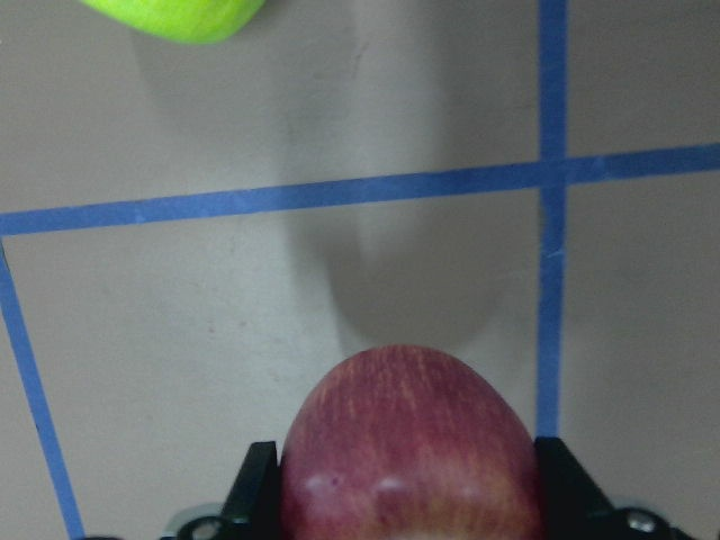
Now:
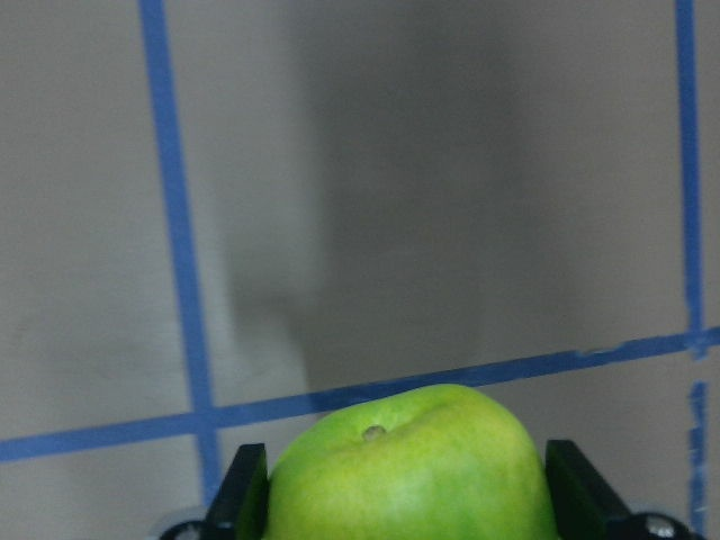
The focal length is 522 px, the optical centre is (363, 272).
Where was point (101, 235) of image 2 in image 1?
out of view
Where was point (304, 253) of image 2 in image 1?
out of view
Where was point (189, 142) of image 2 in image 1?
out of view
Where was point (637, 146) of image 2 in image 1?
out of view
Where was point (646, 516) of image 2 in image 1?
on the gripper
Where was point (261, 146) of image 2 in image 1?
out of view
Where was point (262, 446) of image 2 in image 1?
on the gripper
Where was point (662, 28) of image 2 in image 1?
out of view
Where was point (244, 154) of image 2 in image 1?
out of view
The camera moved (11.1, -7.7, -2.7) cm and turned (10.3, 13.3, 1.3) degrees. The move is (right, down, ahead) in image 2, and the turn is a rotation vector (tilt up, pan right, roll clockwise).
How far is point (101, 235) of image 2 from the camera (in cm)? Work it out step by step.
Same point in image 1: out of view, so can't triangulate
Depth by eye ≈ 21.8 cm
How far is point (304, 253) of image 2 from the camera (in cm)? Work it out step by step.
Same point in image 1: out of view, so can't triangulate
Depth by eye ≈ 23.1 cm
